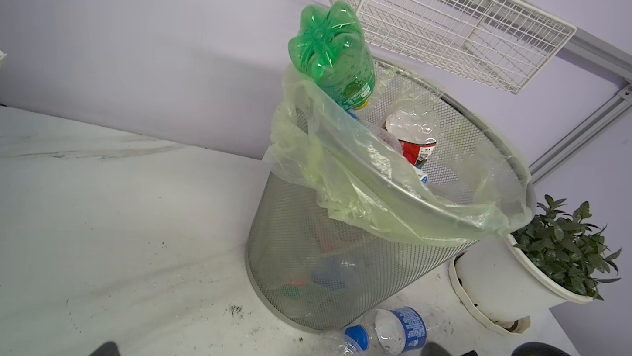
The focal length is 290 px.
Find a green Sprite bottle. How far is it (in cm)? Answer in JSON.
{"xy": [328, 48], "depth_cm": 23.6}
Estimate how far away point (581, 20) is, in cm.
50.6
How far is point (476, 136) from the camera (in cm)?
36.5
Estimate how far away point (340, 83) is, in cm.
26.4
